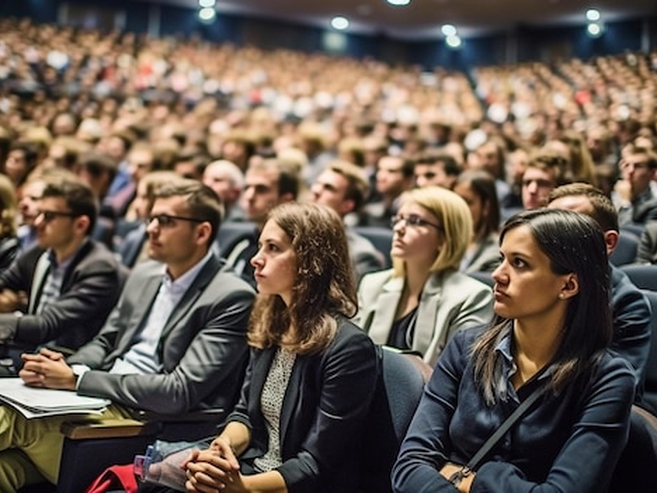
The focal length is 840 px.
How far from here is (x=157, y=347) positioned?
103 inches

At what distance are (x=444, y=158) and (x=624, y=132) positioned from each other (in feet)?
3.44

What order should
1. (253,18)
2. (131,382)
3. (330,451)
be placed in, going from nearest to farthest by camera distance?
(330,451) < (131,382) < (253,18)

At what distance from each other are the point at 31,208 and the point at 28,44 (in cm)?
885

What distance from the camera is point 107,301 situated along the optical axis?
3.14m

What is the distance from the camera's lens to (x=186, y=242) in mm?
2711

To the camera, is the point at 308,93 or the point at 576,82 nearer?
the point at 576,82

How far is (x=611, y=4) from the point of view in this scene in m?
3.41

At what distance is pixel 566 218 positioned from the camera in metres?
1.71

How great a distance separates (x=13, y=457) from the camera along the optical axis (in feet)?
7.55

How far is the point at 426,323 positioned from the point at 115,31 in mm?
13465

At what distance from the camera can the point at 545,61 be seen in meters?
4.55

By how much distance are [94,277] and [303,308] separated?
4.18 feet

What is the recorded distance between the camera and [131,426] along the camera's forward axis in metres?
2.19

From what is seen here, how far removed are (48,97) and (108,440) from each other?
897 cm

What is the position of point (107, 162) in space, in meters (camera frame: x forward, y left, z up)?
(5.21, 1.39, 0.53)

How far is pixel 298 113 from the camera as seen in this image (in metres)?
12.1

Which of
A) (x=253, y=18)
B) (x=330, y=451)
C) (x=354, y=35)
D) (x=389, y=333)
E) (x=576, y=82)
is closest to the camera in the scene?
(x=330, y=451)

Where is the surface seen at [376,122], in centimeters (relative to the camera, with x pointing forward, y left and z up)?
(864, -50, 128)

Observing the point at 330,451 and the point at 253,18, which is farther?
the point at 253,18

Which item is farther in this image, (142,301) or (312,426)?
(142,301)

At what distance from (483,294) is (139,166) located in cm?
337

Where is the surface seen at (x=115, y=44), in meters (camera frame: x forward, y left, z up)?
(13.93, 3.57, 3.39)
